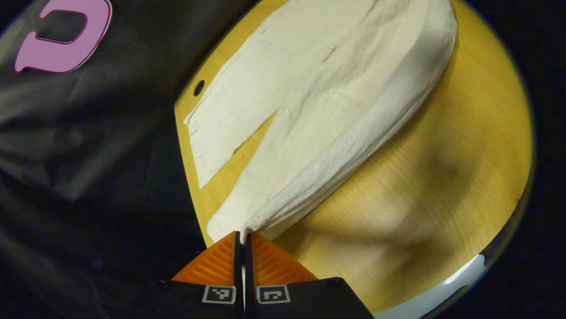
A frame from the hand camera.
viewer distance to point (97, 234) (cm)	32.4
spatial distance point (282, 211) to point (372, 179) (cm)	9.1
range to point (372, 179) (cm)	16.9
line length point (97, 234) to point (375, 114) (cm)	71.2
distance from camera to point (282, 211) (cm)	15.4
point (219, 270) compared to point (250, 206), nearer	point (219, 270)
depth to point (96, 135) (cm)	35.0
